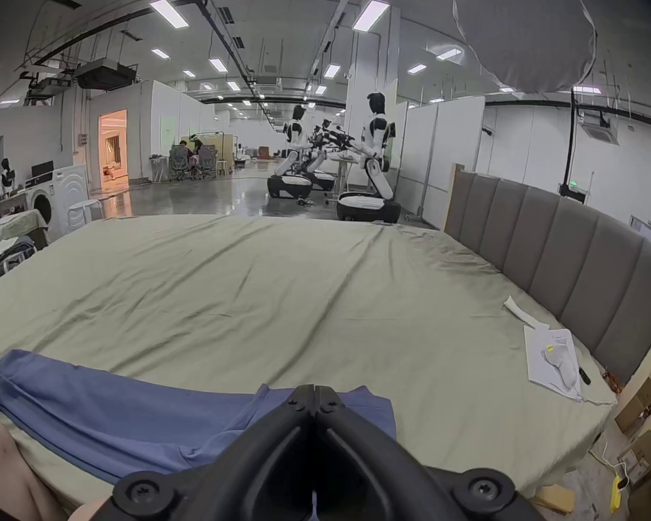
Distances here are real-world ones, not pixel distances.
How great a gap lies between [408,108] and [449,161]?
1779mm

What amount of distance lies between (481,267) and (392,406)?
30.08 inches

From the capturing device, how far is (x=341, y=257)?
0.758 m

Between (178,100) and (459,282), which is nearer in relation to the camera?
(459,282)

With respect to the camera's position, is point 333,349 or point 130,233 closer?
point 333,349

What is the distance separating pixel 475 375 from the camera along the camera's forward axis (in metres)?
0.354

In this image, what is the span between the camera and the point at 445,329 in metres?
0.472

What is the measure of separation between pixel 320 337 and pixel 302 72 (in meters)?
9.291

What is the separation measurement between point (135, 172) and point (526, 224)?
8391mm

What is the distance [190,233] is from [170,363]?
0.652 m

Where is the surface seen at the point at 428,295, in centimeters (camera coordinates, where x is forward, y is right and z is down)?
(59.9, 26.6, 8.4)

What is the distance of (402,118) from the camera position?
400.5 centimetres

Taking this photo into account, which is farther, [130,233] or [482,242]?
[482,242]

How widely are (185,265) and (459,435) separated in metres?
0.700

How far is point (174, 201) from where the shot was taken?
3874 millimetres

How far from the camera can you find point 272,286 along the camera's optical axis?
55.0 cm

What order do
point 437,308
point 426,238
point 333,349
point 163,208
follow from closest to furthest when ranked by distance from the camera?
1. point 333,349
2. point 437,308
3. point 426,238
4. point 163,208

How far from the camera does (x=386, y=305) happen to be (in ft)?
1.756

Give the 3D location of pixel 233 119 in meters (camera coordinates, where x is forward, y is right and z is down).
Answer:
(7.070, -2.943, -4.759)

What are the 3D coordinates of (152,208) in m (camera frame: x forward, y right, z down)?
(3.474, -2.891, -0.956)

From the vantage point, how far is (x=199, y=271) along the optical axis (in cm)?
57.5

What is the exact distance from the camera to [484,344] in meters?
0.431

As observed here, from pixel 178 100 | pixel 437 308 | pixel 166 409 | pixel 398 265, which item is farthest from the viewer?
pixel 178 100
